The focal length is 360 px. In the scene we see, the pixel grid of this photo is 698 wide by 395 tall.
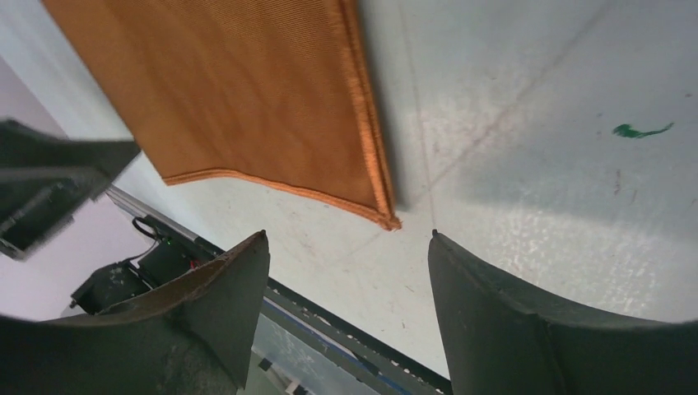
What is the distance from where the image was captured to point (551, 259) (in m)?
0.146

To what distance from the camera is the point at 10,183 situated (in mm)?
249

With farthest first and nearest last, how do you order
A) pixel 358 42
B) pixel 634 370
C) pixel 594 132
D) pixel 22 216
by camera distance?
pixel 22 216 → pixel 358 42 → pixel 594 132 → pixel 634 370

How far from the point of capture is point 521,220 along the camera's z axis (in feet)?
0.464

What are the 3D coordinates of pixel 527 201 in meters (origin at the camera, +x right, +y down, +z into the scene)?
(0.067, 0.001, 0.134)

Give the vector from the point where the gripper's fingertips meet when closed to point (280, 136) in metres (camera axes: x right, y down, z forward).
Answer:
(-0.039, -0.052, 0.053)

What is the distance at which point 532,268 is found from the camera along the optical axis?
156mm

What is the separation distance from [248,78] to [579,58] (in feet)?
0.491

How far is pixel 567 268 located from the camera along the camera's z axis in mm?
143

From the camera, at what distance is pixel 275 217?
288 mm

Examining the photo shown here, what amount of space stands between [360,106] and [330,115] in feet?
0.087

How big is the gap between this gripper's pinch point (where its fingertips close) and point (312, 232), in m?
0.120

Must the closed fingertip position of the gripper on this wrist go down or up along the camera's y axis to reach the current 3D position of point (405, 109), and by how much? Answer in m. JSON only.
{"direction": "up", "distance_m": 0.052}

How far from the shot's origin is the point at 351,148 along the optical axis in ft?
0.560

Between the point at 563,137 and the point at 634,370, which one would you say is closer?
the point at 634,370

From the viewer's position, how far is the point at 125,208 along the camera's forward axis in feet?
2.279

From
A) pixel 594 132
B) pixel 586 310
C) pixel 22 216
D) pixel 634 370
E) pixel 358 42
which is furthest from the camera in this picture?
pixel 22 216

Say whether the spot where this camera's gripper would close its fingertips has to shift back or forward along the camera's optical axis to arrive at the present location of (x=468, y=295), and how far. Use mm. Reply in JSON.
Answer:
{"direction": "back", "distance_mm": 52}

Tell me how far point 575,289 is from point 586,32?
0.343 ft

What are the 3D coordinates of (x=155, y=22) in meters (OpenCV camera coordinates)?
(-0.115, -0.102, 0.205)

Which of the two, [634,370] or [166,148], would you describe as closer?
[634,370]

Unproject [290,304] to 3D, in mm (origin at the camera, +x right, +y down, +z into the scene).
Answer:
(-74, 127, 425)

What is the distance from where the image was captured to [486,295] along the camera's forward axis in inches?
3.37

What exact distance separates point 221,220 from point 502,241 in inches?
12.04

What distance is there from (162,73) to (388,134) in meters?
0.173

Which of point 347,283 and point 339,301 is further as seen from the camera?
point 339,301

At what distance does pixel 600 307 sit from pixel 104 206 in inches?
34.79
